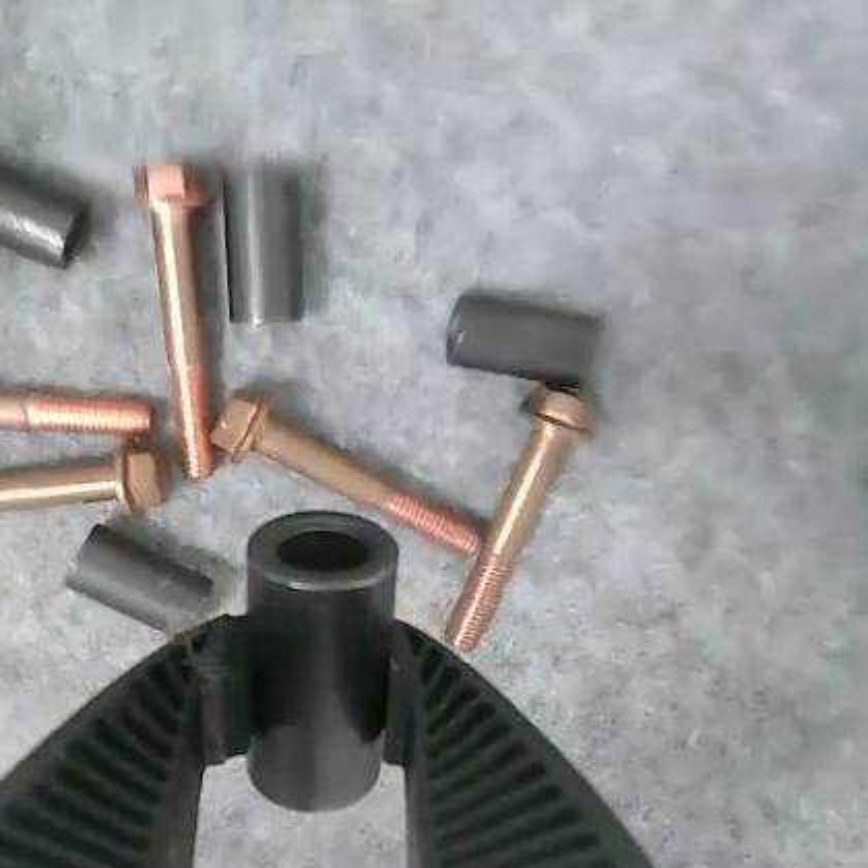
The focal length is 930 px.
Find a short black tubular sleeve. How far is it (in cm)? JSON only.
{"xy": [311, 608], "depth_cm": 11.6}
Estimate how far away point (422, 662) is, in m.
0.123
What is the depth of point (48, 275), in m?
0.231
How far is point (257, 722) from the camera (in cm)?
12.8
